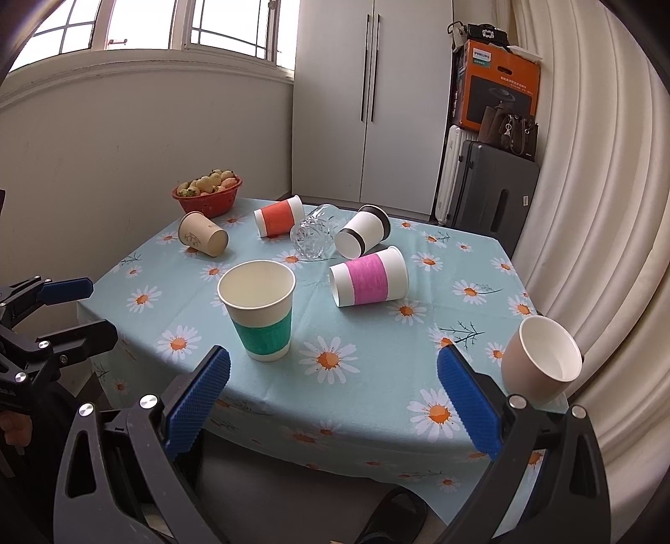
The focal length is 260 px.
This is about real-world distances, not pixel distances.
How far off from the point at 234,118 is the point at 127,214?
0.710 m

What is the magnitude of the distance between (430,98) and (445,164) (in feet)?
1.463

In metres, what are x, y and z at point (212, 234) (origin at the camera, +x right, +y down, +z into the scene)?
(-0.204, -0.076, 0.406)

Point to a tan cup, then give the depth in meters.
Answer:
(203, 233), 0.408 meters

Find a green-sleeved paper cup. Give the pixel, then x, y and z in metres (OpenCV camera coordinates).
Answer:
(260,309), at (-0.060, 0.026, 0.212)

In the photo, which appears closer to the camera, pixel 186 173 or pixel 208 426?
pixel 208 426

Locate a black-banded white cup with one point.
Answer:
(363,235)

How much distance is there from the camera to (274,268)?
0.262 meters

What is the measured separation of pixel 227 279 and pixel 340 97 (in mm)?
1610

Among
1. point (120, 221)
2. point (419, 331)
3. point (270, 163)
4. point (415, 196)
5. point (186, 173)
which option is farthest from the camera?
point (415, 196)

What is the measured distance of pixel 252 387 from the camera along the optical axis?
0.240 meters

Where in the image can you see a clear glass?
(312,234)

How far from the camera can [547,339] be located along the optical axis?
0.738 feet

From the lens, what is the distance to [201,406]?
0.259ft

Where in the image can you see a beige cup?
[540, 361]

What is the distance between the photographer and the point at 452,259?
1.526 feet

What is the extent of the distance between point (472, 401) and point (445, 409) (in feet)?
0.615

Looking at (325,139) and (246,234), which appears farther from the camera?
(325,139)

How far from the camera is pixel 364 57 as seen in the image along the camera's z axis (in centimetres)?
115.1

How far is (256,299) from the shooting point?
0.878ft

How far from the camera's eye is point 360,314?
33.8 centimetres

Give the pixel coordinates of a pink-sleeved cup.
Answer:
[369, 281]

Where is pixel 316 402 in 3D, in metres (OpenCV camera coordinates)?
(-0.015, 0.122, 0.233)
